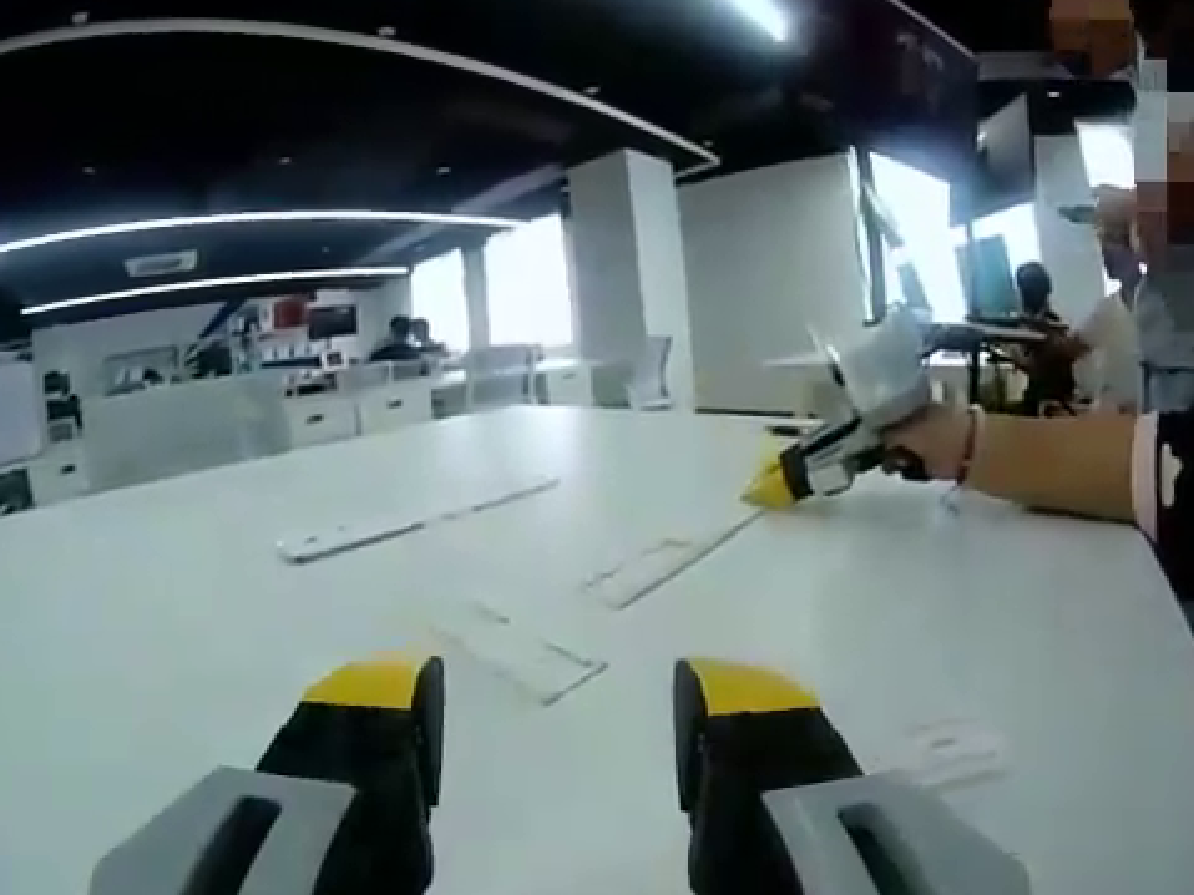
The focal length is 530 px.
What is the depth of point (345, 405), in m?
2.436
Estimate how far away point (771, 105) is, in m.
3.211
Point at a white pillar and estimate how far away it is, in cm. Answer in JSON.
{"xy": [626, 263], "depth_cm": 388.8}
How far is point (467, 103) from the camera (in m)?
3.131
